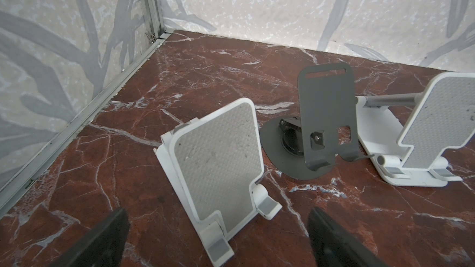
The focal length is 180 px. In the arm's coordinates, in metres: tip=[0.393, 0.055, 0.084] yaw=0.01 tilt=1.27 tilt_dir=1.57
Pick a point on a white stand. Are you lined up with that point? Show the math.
White stand: pixel (382, 140)
Where the gripper would land if lowered vertically: (215, 248)
Error right in the image ≈ 0.202 m
Error up in the image ≈ 0.104 m
Image right, in the arm's axes = (cos(yaw), sin(yaw)) = (cos(0.01), sin(0.01)) = (1.000, 0.010)
Image up, in the arm's axes = (-sin(yaw), cos(yaw)) = (-0.010, 1.000)
Move = error right · image right + error up · image up = 0.202 · (1.000, 0.010) + 0.104 · (-0.010, 1.000) = (0.201, 0.106) m
Target = tip + move = (0.393, 0.055) + (0.201, 0.106) = (0.594, 0.161) m
Distance to move = √(0.201² + 0.106²) = 0.227 m
Lined up (within 0.02 m)? 0.227 ≥ 0.02, so no
